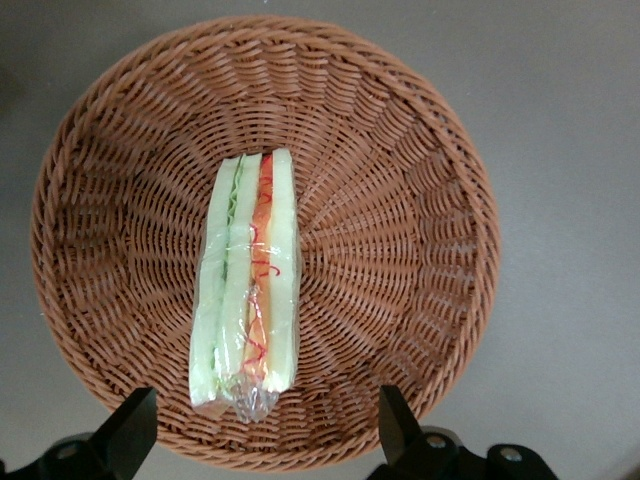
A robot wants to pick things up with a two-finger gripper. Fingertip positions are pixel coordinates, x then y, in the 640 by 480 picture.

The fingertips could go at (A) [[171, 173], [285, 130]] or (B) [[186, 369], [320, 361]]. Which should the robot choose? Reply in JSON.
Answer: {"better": "B", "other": "slips"}

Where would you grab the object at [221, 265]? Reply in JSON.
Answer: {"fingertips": [[165, 327], [329, 295]]}

